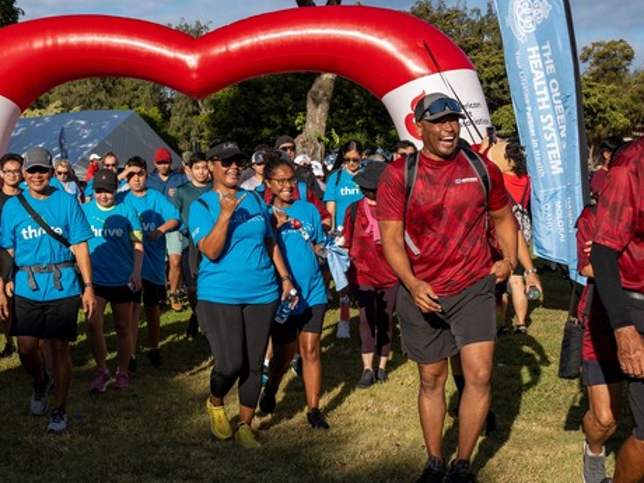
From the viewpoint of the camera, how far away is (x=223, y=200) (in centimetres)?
529

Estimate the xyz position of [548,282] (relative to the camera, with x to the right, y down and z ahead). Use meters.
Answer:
(3.30, 0.60, 13.94)

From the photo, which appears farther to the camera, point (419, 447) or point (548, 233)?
point (548, 233)

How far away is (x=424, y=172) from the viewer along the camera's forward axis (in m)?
4.69

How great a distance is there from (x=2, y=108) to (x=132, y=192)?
12.5 feet

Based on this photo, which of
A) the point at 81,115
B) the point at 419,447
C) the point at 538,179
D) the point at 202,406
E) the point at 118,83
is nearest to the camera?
the point at 419,447

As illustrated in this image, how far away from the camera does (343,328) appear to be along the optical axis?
375 inches

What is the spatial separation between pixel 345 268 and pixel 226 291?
2944mm

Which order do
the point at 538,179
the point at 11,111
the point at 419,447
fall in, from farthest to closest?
the point at 11,111, the point at 538,179, the point at 419,447

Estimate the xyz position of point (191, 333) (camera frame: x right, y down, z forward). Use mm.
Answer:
(-1422, 1005, 9934)

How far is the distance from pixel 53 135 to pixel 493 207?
24.4 metres

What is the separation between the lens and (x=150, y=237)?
813cm

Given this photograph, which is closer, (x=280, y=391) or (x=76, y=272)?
(x=76, y=272)

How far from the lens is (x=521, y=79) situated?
886cm

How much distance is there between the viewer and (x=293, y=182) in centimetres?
670

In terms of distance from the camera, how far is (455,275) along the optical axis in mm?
4756

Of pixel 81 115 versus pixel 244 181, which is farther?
pixel 81 115

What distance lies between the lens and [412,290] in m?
4.66

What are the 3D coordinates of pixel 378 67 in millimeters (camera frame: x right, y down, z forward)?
(684, -2124, 11397)

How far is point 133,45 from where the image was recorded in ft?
37.1

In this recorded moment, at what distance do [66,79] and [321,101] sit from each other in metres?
9.94

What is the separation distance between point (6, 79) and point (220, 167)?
6608mm

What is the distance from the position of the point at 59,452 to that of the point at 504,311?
215 inches
